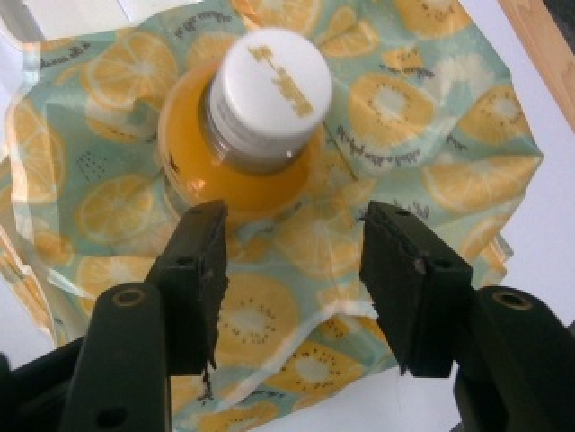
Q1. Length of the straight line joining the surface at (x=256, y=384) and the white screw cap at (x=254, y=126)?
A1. approximately 13.5 cm

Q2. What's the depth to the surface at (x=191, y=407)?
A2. approximately 19.2 cm

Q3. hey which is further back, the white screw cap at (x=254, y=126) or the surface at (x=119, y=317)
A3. the white screw cap at (x=254, y=126)

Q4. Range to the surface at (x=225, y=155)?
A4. approximately 11.9 cm

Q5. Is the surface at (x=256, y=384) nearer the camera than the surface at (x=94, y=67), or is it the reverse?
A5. the surface at (x=94, y=67)

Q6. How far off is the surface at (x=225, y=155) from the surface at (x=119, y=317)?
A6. approximately 6.8 cm

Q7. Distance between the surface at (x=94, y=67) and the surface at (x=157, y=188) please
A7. approximately 8.9 cm

